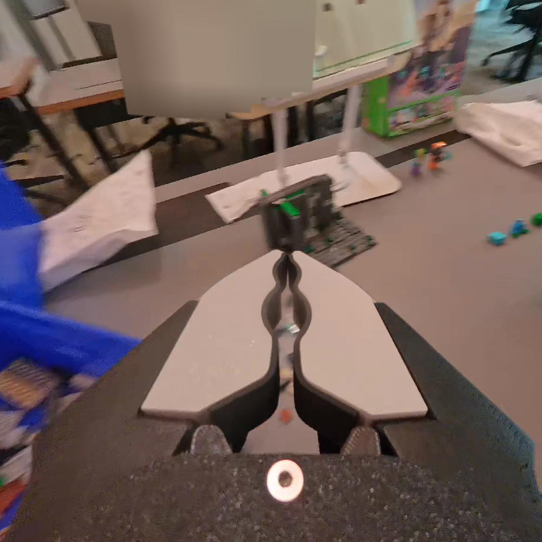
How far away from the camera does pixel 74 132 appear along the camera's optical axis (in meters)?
3.137

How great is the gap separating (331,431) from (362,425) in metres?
0.011

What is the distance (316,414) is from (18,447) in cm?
34.2

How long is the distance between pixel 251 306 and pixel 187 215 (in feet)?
1.529

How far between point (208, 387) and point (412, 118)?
72.2 centimetres

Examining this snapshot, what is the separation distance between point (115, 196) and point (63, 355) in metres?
0.262

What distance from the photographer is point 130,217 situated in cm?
43.4

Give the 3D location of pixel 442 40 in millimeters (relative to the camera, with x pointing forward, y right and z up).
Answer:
(546, 325, 435)

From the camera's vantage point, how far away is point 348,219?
0.457 metres

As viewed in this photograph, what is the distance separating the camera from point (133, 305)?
39.7 cm

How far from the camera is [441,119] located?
2.105 feet

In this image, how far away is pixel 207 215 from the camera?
518mm

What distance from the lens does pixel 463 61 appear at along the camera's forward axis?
1.920 feet

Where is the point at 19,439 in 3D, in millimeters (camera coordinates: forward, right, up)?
(286, -228, -155)

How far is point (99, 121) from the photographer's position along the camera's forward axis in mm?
1472

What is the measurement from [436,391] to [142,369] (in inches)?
2.74

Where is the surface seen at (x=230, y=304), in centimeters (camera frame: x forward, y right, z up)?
(9.5, -1.2, -1.0)

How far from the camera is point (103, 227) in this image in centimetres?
44.2
